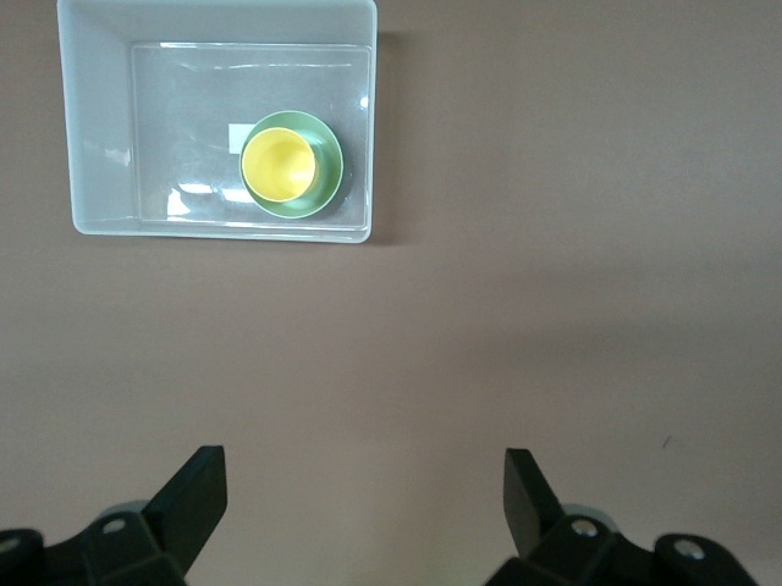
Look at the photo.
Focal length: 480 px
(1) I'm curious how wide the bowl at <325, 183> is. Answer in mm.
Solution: 110 millimeters
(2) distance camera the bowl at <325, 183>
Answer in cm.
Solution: 52.5 centimeters
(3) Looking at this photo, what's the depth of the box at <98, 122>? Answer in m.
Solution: 0.535 meters
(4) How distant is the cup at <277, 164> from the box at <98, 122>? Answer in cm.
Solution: 22.1 centimeters
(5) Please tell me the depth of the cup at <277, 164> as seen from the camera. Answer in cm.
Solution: 50.8 centimeters
